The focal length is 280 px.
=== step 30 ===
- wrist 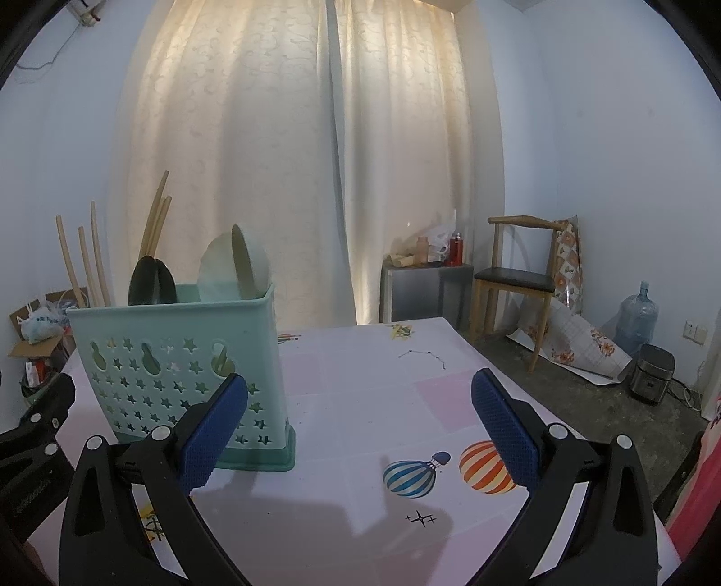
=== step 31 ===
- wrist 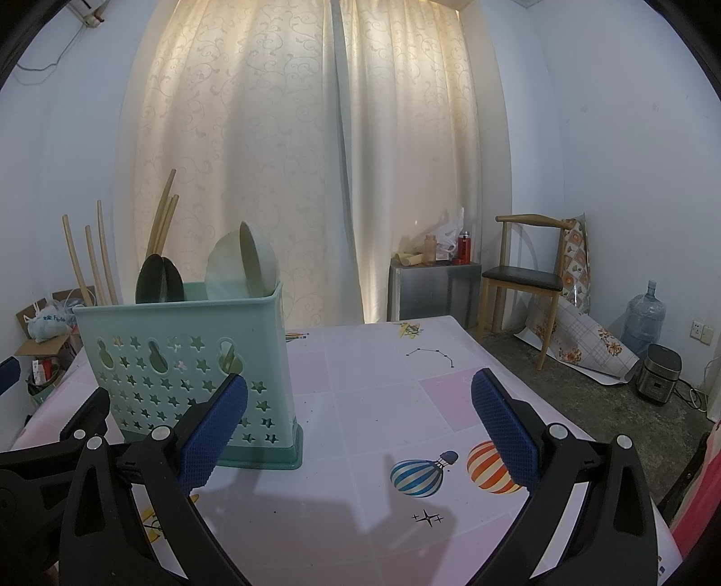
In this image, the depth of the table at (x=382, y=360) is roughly 0.35 m.
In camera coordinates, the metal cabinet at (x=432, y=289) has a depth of 1.41 m.
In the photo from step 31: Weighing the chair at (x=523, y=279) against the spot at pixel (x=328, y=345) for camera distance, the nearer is the spot at pixel (x=328, y=345).
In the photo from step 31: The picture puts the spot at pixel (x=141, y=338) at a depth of 0.12 m.
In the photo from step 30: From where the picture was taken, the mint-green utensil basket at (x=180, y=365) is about 0.13 m away.
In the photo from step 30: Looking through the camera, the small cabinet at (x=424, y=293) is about 1.44 m away.
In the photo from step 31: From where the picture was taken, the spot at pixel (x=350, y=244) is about 1.37 m away.
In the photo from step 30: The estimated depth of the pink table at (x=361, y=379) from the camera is 0.32 m.
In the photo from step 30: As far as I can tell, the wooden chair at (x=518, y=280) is 1.16 m from the camera.
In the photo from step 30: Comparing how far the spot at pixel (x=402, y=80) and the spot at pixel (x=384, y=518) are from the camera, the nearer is the spot at pixel (x=384, y=518).
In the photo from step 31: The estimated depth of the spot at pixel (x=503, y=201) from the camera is 1.43 m.
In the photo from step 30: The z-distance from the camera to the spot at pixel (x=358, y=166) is 1.39 m.
